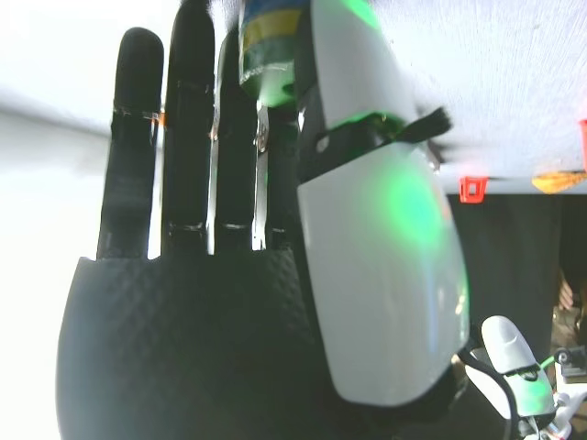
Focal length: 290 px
Question: Depth reading at the spot at pixel 55,148?
Answer: 29.5 centimetres

Question: How far is the spot at pixel 105,14 from where the picture was taken?
Answer: 12.9 centimetres

Question: Compute the depth of the spot at pixel 481,253 in camera coordinates.
Answer: 83.8 centimetres

Question: Which is at a greater distance from the camera, the spot at pixel 79,144 or the spot at pixel 566,38?
Answer: the spot at pixel 79,144

